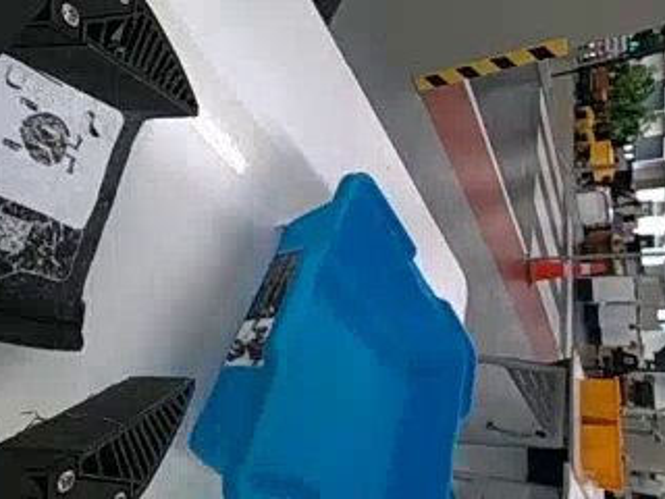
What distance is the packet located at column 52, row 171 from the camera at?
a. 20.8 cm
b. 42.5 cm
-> a.
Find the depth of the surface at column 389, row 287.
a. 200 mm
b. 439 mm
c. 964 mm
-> b.
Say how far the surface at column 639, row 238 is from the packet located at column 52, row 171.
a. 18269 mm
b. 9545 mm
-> b.
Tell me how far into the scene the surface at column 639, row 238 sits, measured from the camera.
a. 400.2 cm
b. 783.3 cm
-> b.
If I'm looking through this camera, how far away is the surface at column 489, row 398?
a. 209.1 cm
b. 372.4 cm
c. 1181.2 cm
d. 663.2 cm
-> b.
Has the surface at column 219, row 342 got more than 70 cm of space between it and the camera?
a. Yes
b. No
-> b.
